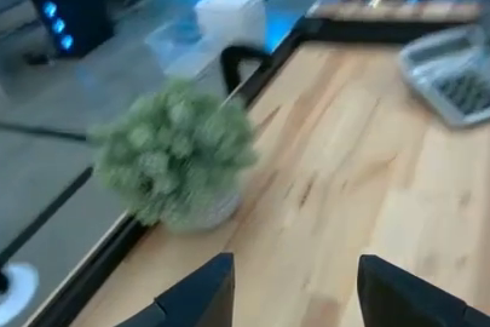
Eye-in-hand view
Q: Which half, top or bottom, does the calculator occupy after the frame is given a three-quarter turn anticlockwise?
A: bottom
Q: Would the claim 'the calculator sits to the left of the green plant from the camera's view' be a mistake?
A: yes
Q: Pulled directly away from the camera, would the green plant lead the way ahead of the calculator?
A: no
